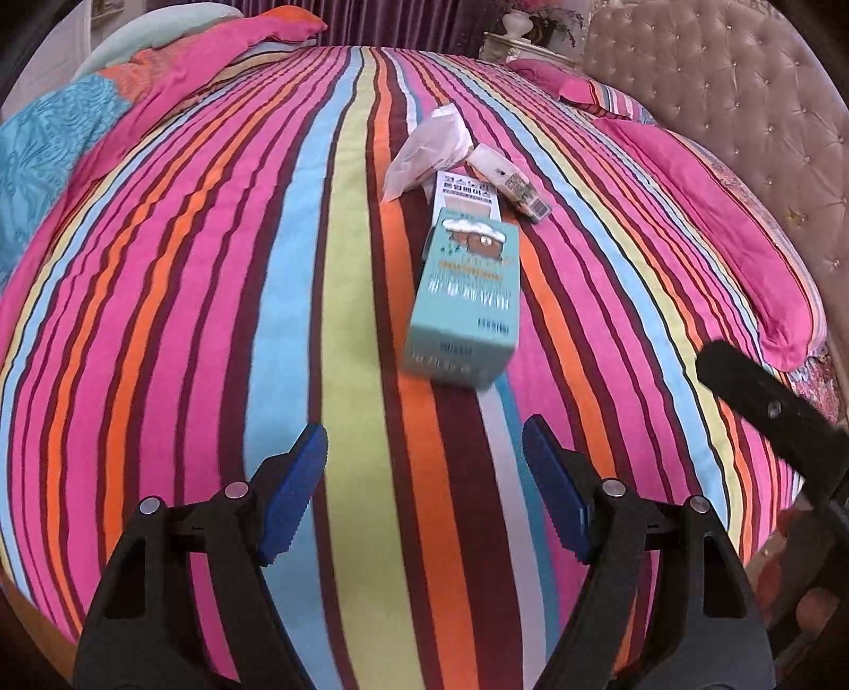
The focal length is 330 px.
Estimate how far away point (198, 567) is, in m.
0.095
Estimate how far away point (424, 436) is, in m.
0.149
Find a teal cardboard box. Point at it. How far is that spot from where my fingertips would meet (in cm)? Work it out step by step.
Where the fingertips would meet: pixel (424, 431), depth ≈ 13.1 cm
Teal cardboard box: pixel (464, 324), depth ≈ 13.2 cm
Ahead = object depth - fingertip depth = 13.2 - 13.1 = 0.1 cm
Right of the fingertips ≈ 1.6 cm
Down from the fingertips ≈ -4.3 cm
Straight-line distance = √(ahead² + right² + down²) = √(0.1² + 1.6² + (-4.3)²) = 4.6 cm
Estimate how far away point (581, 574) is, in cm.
12.0
